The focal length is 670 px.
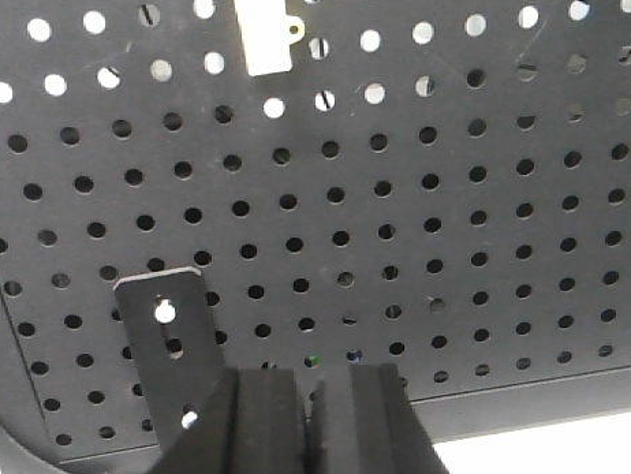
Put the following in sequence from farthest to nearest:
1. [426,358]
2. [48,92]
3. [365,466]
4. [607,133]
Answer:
1. [426,358]
2. [607,133]
3. [48,92]
4. [365,466]

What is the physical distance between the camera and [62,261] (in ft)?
0.733

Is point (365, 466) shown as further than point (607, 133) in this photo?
No

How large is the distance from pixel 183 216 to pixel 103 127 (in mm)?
37

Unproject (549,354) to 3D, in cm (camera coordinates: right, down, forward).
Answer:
(8.9, 4.5, 25.7)

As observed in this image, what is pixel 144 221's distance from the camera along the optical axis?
0.733 ft

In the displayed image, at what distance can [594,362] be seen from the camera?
0.854 ft

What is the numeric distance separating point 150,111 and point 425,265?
0.347 feet

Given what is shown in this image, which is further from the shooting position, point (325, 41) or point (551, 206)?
point (551, 206)

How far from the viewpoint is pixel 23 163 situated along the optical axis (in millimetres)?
209

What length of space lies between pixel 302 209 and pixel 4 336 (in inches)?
4.43

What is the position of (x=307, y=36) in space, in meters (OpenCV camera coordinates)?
(-0.002, -0.060, 0.201)

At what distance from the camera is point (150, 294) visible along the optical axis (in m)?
0.229

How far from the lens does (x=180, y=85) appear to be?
204mm

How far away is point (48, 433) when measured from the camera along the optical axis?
250 millimetres

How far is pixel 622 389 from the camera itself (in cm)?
26.7

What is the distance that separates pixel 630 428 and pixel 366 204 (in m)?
0.147

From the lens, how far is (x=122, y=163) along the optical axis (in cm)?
21.2

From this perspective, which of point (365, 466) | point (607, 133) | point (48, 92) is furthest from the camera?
point (607, 133)

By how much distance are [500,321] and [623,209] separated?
0.057 metres

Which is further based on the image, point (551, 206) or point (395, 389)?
point (551, 206)

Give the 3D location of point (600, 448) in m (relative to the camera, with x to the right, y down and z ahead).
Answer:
(0.111, 0.083, 0.264)
